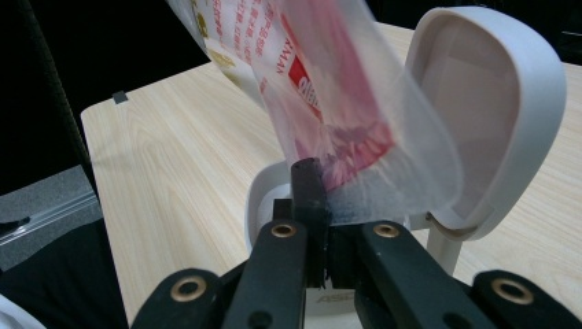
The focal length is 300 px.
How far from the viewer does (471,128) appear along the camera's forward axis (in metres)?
0.098

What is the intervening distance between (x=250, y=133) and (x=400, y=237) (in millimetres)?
326

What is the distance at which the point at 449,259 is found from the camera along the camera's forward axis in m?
0.155

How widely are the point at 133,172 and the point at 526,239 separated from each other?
1.284ft

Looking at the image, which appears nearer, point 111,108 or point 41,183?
point 111,108

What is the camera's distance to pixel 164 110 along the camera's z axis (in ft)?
1.517

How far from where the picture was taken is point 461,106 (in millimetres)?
113

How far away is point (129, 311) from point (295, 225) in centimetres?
21.3

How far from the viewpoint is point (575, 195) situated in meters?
0.248

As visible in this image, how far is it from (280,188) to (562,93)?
0.122 metres

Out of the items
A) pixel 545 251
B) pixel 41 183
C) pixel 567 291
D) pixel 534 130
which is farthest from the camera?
pixel 41 183

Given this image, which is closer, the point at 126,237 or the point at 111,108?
the point at 126,237

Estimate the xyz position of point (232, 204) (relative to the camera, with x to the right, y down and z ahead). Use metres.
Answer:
(-0.057, 0.040, 0.292)

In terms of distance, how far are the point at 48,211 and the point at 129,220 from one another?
1.234 metres

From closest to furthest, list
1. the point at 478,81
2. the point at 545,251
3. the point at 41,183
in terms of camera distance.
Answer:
1. the point at 478,81
2. the point at 545,251
3. the point at 41,183

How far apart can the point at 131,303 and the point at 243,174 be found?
0.504 feet

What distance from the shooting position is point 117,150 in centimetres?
39.5

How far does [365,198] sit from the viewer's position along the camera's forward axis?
0.093 m

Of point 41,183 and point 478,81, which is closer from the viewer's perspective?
point 478,81

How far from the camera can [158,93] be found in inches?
20.13

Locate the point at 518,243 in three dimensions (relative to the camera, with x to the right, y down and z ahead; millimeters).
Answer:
(172, 60, 224)

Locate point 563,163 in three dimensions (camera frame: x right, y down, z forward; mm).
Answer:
(254, 0, 276)

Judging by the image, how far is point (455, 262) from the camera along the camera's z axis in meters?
0.159
